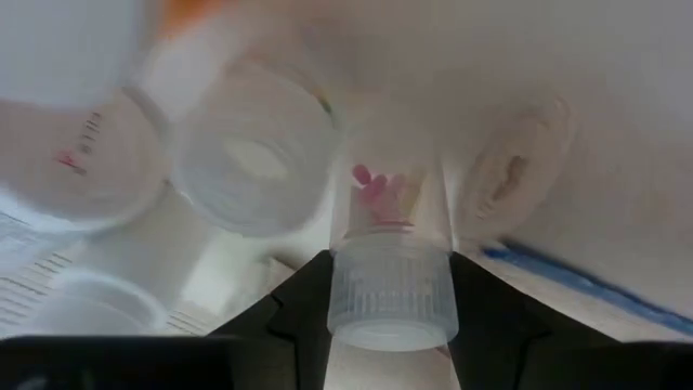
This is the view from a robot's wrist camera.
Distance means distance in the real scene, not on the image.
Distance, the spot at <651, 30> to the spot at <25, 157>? Approx. 16.5 cm
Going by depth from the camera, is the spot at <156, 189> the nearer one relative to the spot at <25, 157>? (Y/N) N
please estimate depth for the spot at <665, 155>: Approx. 10.5 cm
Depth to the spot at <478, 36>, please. Approx. 9.5 cm
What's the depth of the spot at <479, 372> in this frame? Approx. 7.4 cm
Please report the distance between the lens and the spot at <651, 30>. Approx. 8.7 cm
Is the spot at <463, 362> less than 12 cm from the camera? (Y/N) Y
